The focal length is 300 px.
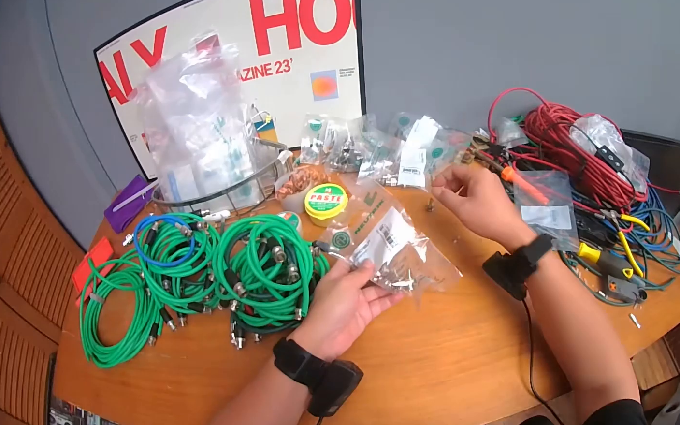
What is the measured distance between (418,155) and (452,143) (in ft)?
0.278

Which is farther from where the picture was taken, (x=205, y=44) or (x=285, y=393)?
(x=205, y=44)

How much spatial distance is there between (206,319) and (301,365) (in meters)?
0.206

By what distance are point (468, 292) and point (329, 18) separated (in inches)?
20.77

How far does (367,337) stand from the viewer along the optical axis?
0.363 metres

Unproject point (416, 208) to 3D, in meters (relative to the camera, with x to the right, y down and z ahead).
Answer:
(0.131, -0.007, 0.499)

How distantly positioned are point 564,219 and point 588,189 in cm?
9.1

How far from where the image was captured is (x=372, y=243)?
38.1 cm

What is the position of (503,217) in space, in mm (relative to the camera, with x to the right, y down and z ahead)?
(193, 4, 313)

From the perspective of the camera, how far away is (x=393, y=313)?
0.382m

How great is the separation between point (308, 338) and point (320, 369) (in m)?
0.035

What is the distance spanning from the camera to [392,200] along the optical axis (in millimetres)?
370

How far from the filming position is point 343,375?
0.875 feet

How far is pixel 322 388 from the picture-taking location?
0.270 meters

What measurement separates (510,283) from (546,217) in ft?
0.659

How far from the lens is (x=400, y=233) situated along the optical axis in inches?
14.01

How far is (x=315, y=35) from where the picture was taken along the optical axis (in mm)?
490

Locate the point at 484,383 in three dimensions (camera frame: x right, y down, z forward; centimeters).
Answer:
(17.2, 21.1, 28.9)

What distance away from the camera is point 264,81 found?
1.807 ft
